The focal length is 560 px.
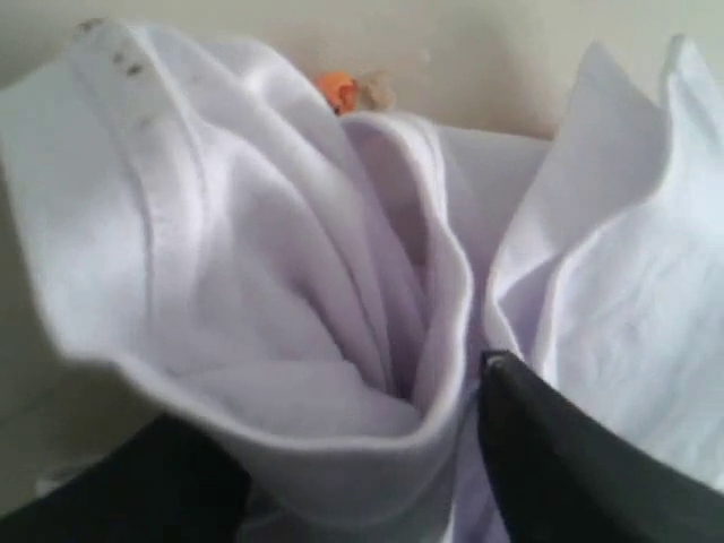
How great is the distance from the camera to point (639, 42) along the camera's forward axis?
229mm

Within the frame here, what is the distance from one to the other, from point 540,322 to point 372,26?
9.3 cm

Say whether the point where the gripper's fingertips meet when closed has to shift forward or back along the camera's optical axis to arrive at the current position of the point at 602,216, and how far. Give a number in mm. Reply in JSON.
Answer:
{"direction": "forward", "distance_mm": 36}

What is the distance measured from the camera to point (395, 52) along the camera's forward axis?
161 millimetres

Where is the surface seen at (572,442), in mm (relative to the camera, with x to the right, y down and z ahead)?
(30, 28, 80)

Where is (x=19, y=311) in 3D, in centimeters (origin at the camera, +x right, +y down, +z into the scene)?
(-7.0, 1.3, 11.5)

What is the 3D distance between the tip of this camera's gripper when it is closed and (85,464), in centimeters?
6.5

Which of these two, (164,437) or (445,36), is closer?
(164,437)

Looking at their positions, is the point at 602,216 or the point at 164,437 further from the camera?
the point at 602,216

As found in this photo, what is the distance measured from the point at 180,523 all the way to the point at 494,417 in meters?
0.058

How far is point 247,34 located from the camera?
13.5 cm

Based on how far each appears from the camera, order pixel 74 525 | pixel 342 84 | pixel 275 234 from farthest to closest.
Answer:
pixel 342 84 → pixel 275 234 → pixel 74 525

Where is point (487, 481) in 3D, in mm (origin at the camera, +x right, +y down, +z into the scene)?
(28, 51, 122)

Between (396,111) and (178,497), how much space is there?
0.395 ft

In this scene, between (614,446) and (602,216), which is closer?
(614,446)

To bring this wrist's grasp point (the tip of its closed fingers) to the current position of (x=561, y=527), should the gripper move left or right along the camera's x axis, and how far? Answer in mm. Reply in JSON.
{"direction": "right", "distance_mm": 26}

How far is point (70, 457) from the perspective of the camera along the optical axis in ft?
0.409

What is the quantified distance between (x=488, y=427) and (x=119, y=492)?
0.224 feet

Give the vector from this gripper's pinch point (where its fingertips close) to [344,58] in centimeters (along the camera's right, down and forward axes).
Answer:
(-0.6, -8.3, 3.2)

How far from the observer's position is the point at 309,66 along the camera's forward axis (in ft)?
0.477

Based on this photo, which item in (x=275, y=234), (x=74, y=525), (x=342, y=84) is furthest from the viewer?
(x=342, y=84)

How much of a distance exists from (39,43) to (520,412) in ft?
0.373

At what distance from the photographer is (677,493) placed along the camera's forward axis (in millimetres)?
67

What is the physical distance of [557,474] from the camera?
78 millimetres

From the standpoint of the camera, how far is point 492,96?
18.6 centimetres

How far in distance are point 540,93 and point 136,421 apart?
0.165 m

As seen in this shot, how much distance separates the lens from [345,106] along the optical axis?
0.496ft
